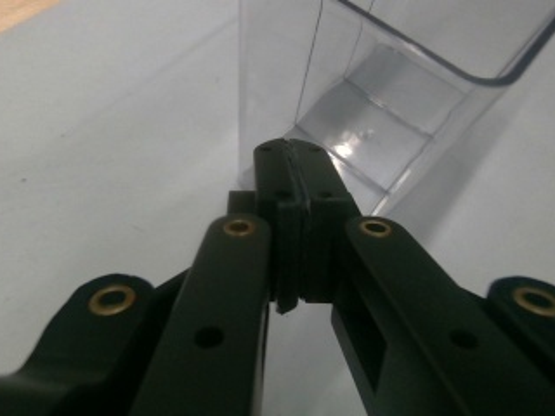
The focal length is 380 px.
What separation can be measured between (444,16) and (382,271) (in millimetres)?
217

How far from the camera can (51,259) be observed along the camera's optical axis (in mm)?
144

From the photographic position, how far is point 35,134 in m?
0.168

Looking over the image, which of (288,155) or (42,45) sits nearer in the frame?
(288,155)

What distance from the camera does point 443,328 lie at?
0.188 ft

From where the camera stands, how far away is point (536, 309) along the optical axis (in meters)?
0.064

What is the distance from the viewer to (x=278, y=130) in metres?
0.179

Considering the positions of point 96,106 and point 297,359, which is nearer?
point 297,359

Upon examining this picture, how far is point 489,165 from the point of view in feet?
0.597

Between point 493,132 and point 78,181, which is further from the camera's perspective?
point 493,132

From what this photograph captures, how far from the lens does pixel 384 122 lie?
188 millimetres

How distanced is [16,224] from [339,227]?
0.443 feet

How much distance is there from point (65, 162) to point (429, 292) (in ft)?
0.522

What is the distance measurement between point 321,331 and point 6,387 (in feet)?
0.371

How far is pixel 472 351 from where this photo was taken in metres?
0.054

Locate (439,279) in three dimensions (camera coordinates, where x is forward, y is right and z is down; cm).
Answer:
(6.8, 2.9, 1.3)

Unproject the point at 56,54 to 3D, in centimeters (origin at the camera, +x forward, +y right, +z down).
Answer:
(19.0, -11.5, -8.0)
